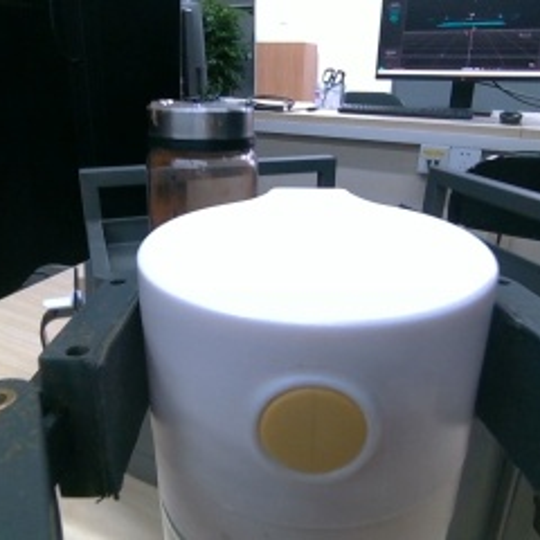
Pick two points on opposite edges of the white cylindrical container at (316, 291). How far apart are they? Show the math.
Real size: about 5.3 cm
Edge pixels: (149, 364), (480, 364)
Apparent size = 480 - 149 = 331 px
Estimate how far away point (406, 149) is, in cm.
152.0
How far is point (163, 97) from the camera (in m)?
1.507
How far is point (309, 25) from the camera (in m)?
3.591
